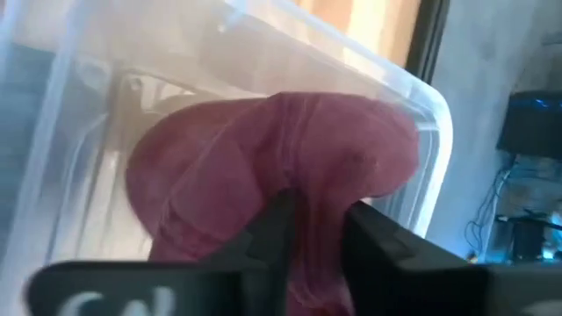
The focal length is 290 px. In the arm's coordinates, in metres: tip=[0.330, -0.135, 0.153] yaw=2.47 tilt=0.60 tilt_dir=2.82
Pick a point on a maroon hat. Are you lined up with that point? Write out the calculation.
Maroon hat: pixel (262, 183)
Spot straight below the gripper: (191, 152)
Gap right in the picture ≈ -0.015 m (as if seen from straight overhead; perspective puts the point's pixel right of the landing spot)
Gap up in the picture ≈ 0.008 m (as if seen from straight overhead; perspective puts the point's pixel below the landing spot)
Picture right, in the arm's axes = (cos(yaw), sin(yaw)) = (cos(2.47), sin(2.47)) = (-0.783, 0.622)
Picture up, in the arm's axes = (-sin(yaw), cos(yaw)) = (-0.622, -0.783)
Move = gap right × picture right + gap up × picture up = -0.015 × (-0.783, 0.622) + 0.008 × (-0.622, -0.783) = (0.007, -0.016) m
New position = tip + move = (0.330, -0.135) + (0.007, -0.016) = (0.337, -0.151) m
Distance to move = √(0.007² + (-0.016)²) = 0.017 m
Lined up (within 0.02 m)? 0.017 < 0.02, so yes
